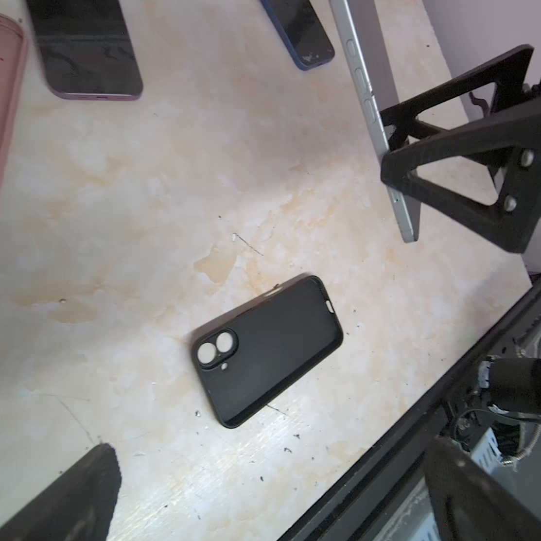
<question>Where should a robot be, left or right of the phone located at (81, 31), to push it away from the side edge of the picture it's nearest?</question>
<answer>left</answer>
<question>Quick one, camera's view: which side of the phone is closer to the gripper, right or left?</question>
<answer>right</answer>
